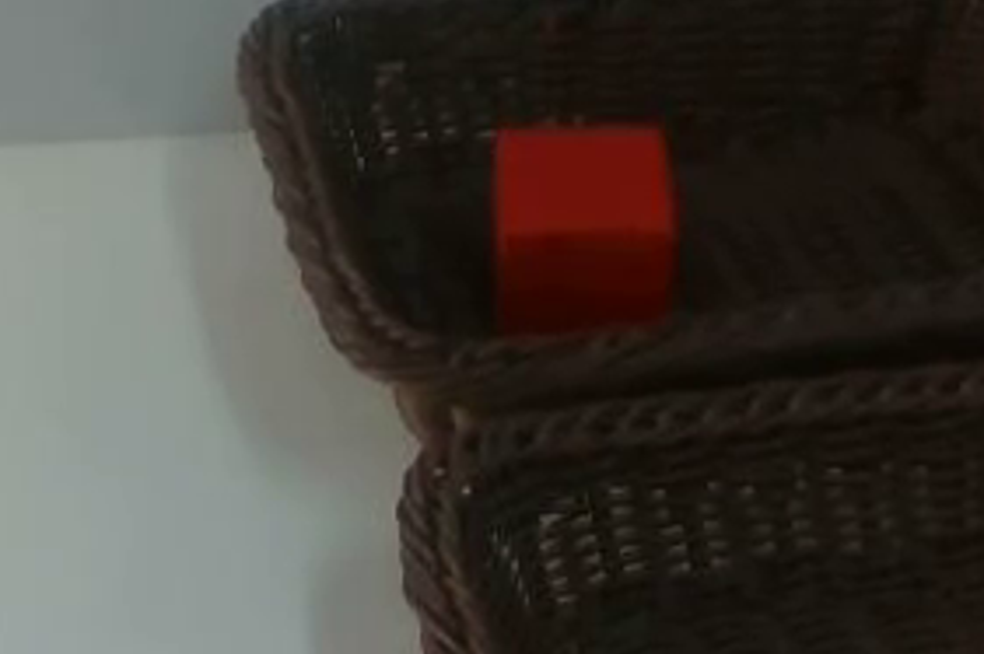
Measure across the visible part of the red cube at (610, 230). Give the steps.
Actual span: about 5.0 cm
Endpoints: (495, 230), (674, 230)
Apparent span = 674 - 495 = 179 px
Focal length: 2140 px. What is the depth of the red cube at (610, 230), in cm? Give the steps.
Distance from the camera = focal length * actual span / apparent span = 2140 * 5.0 / 179 = 59.8 cm
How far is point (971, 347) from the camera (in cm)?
58.9
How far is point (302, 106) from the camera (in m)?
0.650
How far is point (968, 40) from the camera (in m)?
0.728
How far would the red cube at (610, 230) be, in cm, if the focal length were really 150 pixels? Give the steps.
Distance from the camera = focal length * actual span / apparent span = 150 * 5.0 / 179 = 4.2 cm
